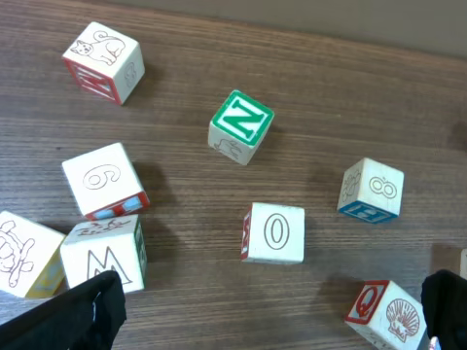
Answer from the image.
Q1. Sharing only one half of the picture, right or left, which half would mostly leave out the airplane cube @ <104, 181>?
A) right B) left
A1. A) right

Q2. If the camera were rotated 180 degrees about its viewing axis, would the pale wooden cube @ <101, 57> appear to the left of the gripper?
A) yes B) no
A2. B) no

